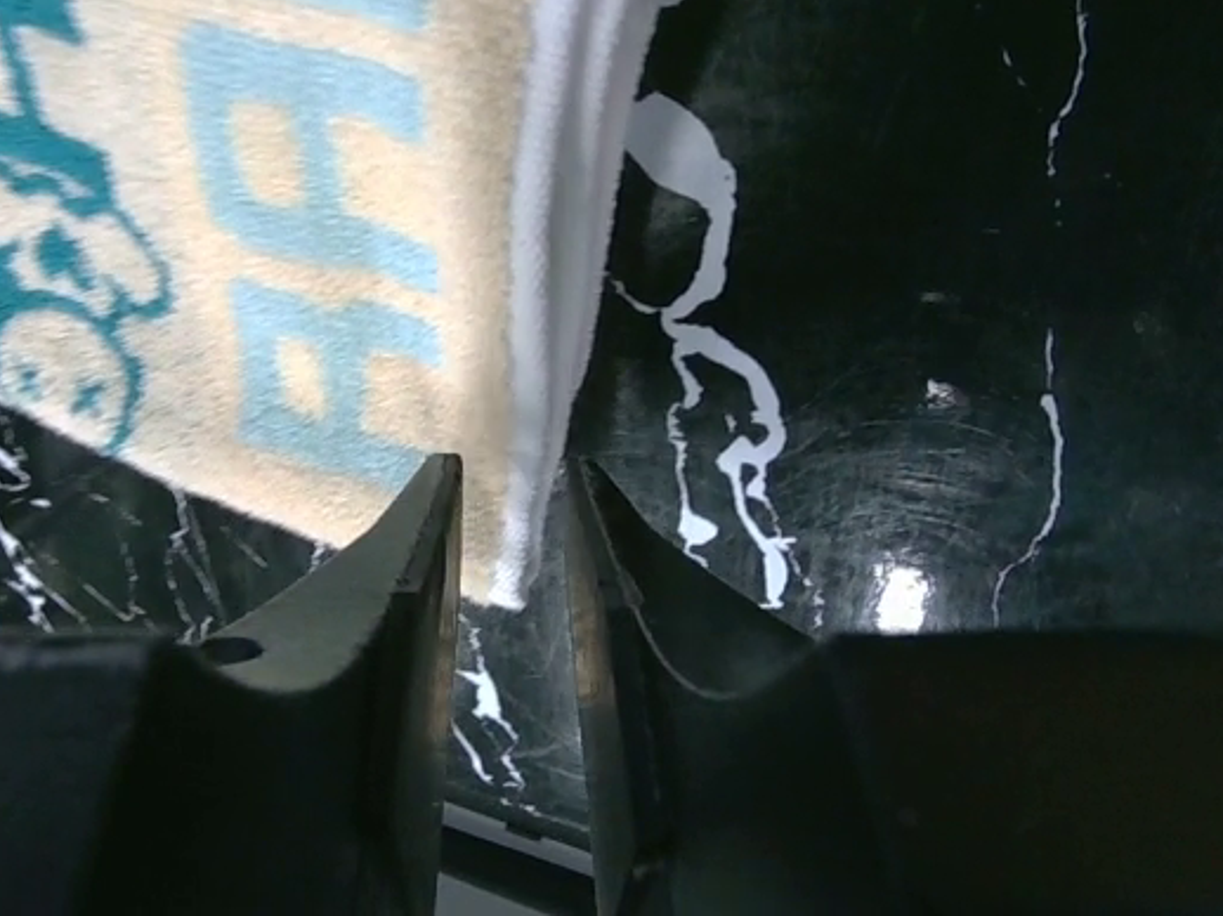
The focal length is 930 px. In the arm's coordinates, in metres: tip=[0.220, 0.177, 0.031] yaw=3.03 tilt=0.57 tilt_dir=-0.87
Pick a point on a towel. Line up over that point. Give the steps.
Towel: at (194, 112)
Going straight down, the gripper lands at: (523, 464)
Error right in the picture ≈ -0.053 m
Error up in the picture ≈ 0.054 m
Picture right, in the arm's axes = (cos(yaw), sin(yaw)) = (cos(3.03), sin(3.03)) = (-0.994, 0.111)
Picture up, in the arm's axes = (-sin(yaw), cos(yaw)) = (-0.111, -0.994)
Move = error right × picture right + error up × picture up = -0.053 × (-0.994, 0.111) + 0.054 × (-0.111, -0.994) = (0.047, -0.060) m
Target = tip + move = (0.220, 0.177) + (0.047, -0.060) = (0.267, 0.117) m
Length of the move = √(0.047² + (-0.060)²) = 0.076 m
Already lined up (within 0.02 m)? 0.076 ≥ 0.02, so no
